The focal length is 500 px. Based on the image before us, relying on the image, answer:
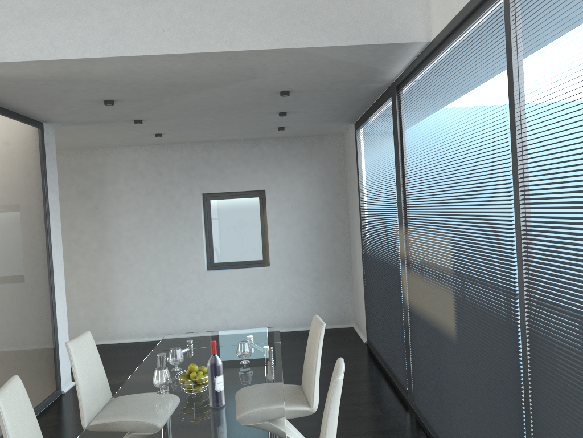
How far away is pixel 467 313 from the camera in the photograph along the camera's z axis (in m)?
2.85

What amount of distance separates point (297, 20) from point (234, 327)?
4854 mm

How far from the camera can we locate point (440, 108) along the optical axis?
3.15m

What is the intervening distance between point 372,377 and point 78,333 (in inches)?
167

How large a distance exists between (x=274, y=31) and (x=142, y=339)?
5174mm

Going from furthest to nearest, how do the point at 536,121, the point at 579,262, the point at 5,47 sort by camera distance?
the point at 5,47
the point at 536,121
the point at 579,262

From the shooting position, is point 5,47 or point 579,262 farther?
point 5,47

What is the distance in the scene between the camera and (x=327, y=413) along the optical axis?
2.17 metres

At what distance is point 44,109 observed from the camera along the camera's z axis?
4427 millimetres

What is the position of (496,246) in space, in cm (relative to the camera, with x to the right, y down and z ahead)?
(99, 13, 242)

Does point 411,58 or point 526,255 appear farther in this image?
point 411,58

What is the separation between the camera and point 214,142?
700 centimetres

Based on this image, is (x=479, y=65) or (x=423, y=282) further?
(x=423, y=282)

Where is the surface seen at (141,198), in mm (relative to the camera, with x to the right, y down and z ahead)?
(-2075, -279, 6982)

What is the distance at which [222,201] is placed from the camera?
7238mm

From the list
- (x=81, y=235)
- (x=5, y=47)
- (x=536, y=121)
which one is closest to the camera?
(x=536, y=121)

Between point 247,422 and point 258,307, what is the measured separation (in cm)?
477

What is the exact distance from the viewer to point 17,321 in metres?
4.29

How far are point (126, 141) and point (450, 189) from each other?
472 cm

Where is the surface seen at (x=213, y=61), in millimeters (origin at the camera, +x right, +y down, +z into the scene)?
(-514, -1034, 3317)

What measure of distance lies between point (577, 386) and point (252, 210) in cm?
571

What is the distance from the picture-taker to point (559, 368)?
1922mm

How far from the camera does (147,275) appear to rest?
7.00 meters
